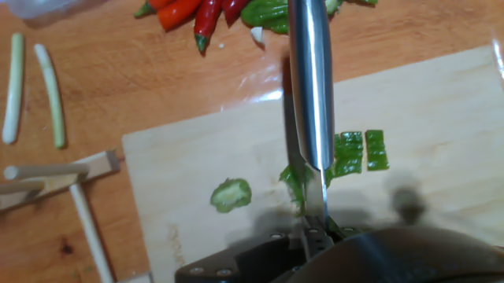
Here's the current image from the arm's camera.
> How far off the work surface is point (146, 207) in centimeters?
1.7 centimeters
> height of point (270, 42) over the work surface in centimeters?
0.0 centimeters
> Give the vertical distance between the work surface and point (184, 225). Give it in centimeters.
1.7 centimeters
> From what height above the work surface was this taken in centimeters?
32.8 centimeters
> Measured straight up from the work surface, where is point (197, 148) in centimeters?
1.7 centimeters
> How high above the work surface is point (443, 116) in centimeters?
1.6 centimeters
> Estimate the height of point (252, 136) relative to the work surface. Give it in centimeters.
1.7 centimeters
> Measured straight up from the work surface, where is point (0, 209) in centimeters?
1.6 centimeters
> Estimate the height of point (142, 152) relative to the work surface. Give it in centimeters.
1.7 centimeters
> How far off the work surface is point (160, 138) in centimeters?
1.7 centimeters
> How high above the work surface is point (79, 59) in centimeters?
0.0 centimeters
